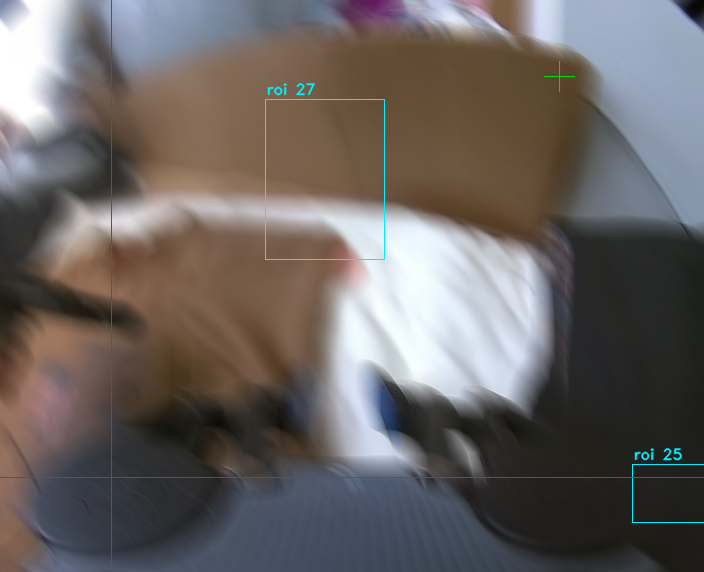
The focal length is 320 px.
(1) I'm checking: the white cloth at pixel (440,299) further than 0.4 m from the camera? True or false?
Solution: False.
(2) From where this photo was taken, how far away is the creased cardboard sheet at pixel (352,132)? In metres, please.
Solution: I'd say 0.314 m.
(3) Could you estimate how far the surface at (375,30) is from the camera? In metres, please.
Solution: Roughly 0.199 m from the viewpoint.
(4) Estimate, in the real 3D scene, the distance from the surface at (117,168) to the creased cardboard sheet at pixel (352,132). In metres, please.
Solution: Somewhere around 0.606 m.
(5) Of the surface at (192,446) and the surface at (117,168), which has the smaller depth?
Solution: The surface at (192,446) is closer.
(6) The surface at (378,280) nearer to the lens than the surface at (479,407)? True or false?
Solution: False.
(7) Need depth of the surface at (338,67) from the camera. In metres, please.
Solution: The depth is 0.243 m.
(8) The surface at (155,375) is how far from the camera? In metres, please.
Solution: About 0.267 m from the camera.
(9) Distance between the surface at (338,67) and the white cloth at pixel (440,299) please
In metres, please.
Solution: roughly 0.229 m
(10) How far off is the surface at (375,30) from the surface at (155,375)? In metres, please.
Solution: 0.363 m or so.
